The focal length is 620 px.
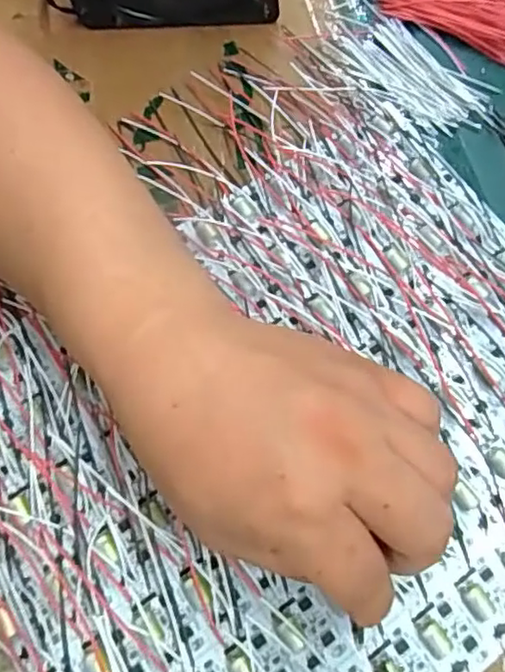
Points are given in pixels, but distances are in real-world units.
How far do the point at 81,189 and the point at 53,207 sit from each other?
13 mm

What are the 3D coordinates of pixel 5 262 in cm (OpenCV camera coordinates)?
(-9.8, -3.1, 26.3)

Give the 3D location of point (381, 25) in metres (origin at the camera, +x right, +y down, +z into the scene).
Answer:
(0.079, -0.191, 0.359)

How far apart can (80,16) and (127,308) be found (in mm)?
240

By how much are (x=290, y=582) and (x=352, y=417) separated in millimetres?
98

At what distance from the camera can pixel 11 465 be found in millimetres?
296

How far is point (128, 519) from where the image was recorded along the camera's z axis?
0.924ft

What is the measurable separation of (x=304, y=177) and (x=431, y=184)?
0.07 m

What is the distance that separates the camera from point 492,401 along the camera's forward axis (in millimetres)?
277

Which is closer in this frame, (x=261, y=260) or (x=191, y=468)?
(x=191, y=468)

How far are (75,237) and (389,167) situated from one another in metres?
0.17

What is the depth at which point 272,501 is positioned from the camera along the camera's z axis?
192 millimetres

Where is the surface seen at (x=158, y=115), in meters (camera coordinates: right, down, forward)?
(-0.052, -0.128, 0.357)

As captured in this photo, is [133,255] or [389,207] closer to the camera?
[133,255]

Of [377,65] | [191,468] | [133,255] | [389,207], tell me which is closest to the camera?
[191,468]

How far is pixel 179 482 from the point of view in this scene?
21.2 cm

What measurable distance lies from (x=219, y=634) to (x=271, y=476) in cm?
10.6

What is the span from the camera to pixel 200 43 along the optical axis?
37.3cm

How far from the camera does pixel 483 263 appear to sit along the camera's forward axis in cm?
29.6

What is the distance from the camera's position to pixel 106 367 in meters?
0.23

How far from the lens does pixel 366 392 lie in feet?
0.70

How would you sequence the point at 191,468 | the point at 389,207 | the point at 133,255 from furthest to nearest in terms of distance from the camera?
1. the point at 389,207
2. the point at 133,255
3. the point at 191,468

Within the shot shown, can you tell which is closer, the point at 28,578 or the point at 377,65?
the point at 28,578
